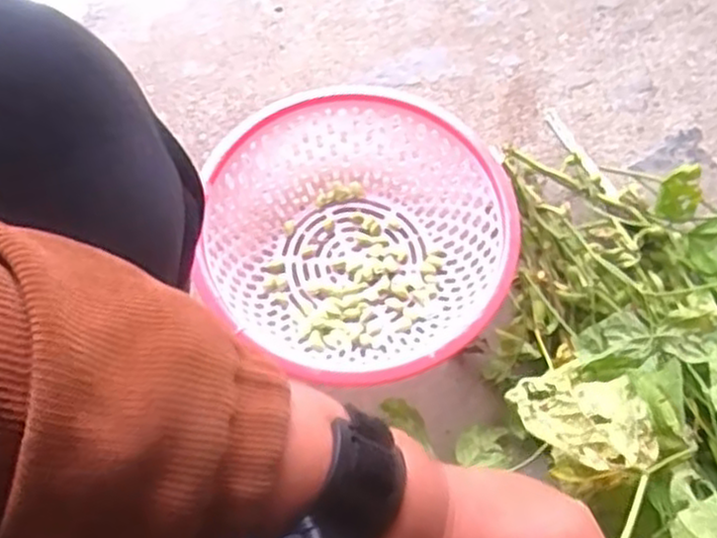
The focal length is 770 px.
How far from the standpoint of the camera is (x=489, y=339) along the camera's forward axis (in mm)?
701

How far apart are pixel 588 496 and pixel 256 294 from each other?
0.364 metres

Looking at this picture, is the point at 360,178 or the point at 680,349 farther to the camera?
the point at 360,178

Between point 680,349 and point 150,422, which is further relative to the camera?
point 680,349

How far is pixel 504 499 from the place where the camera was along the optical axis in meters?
0.345

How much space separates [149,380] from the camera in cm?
27.2

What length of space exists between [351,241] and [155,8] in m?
0.388

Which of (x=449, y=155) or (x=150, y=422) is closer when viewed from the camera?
(x=150, y=422)

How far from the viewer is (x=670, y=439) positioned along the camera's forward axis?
0.480m

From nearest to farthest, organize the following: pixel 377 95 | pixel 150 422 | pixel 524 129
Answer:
pixel 150 422
pixel 377 95
pixel 524 129

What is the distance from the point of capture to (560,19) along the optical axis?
89.0 centimetres

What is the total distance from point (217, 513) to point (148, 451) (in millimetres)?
39

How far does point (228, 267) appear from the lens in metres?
0.704

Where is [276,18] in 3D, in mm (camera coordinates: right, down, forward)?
(-95, -290, 892)

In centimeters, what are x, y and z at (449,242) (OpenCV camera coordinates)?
(8.8, -2.5, 74.5)

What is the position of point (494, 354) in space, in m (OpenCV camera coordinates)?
(0.124, 0.078, 0.701)

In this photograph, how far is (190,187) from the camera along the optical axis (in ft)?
1.296

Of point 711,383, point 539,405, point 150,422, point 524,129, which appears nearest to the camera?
point 150,422

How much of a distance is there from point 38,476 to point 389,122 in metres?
0.538

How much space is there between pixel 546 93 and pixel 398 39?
0.180 metres

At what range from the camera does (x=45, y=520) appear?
25.9 centimetres

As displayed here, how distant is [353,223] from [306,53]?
23.0 cm

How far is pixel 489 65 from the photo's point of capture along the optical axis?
86.6cm
